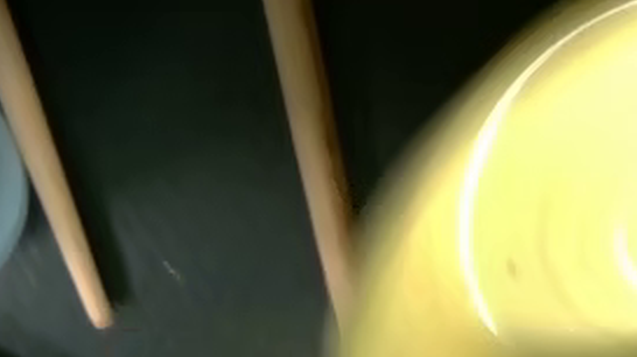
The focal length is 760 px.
Work out how far the spot at pixel (505, 127) is from the camera's viewpoint. (Unit: mm) Return JSON. Answer: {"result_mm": 123}
Range to the spot at pixel (593, 334) in mm? Return JSON. Answer: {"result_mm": 136}
The spot at pixel (355, 134) is how far from the camera in mm? Return JSON. Answer: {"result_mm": 137}
How far from the camera would you say the spot at pixel (502, 75) is in mm? Return JSON. Answer: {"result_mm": 125}
